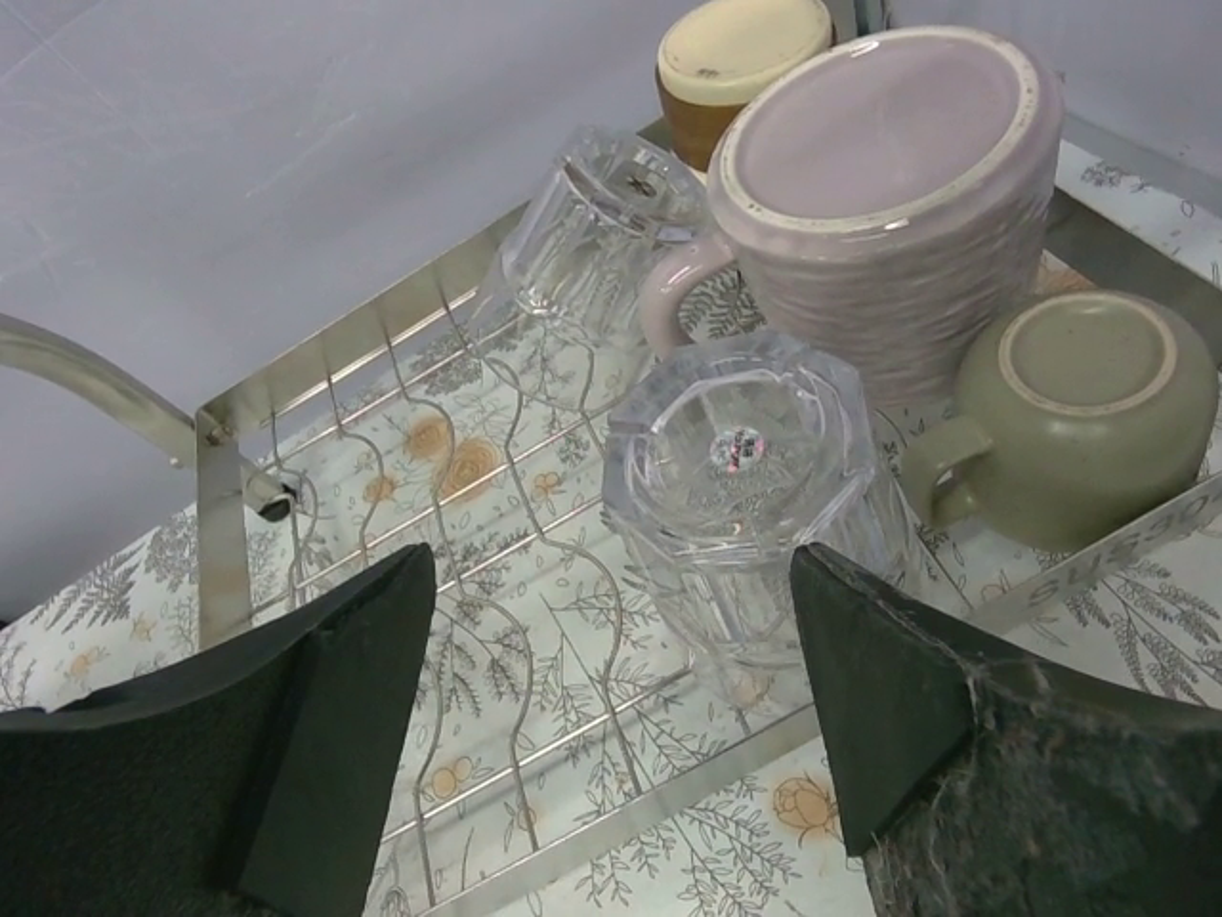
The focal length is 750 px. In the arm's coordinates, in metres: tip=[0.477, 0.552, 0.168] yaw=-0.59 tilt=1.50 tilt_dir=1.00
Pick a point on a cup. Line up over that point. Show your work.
Cup: pixel (1079, 428)
Where the gripper would land: (769, 753)
Offset right in the picture ≈ 0.104 m
Offset up in the picture ≈ 0.046 m
Picture right, in the arm's axes = (cos(yaw), sin(yaw)) = (cos(-0.59), sin(-0.59)) = (0.831, -0.556)
Picture up, in the arm's axes = (-sin(yaw), cos(yaw)) = (0.556, 0.831)
Move = offset right × picture right + offset up × picture up = 0.104 × (0.831, -0.556) + 0.046 × (0.556, 0.831) = (0.112, -0.020) m
New position = tip + move = (0.477, 0.552) + (0.112, -0.020) = (0.589, 0.532) m
Distance to move = √(0.112² + (-0.020)²) = 0.114 m
Already lined up (within 0.02 m)? 0.114 ≥ 0.02, so no
